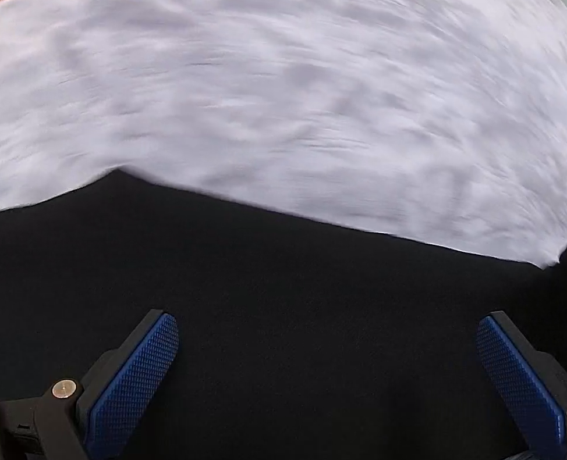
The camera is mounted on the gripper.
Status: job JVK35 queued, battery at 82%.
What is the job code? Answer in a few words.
JVK35
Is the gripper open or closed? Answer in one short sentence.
The gripper is open.
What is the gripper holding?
Nothing that can be seen
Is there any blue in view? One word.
Yes
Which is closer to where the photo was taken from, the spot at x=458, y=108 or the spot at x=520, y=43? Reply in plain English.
The spot at x=458, y=108, by the look of it.
